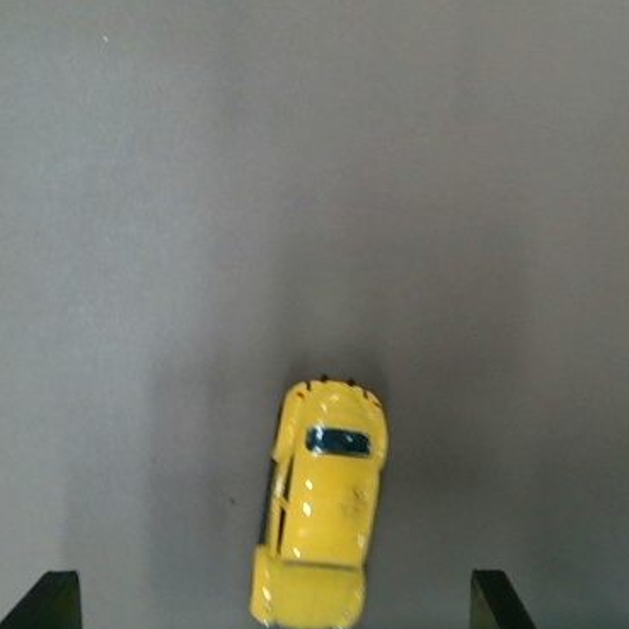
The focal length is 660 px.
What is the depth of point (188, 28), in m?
0.274
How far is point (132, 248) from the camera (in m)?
0.276
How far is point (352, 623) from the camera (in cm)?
27.4
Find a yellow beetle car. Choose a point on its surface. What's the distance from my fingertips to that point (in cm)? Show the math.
Where the fingertips would meet: at (277, 582), depth ≈ 16.4 cm
Yellow beetle car: at (331, 449), depth ≈ 25.8 cm
Ahead = object depth - fingertip depth = 25.8 - 16.4 = 9.4 cm
Right of the fingertips ≈ 1.5 cm
Down from the fingertips ≈ -1.7 cm
Total distance = √(ahead² + right² + down²) = √(9.4² + 1.5² + (-1.7)²) = 9.7 cm
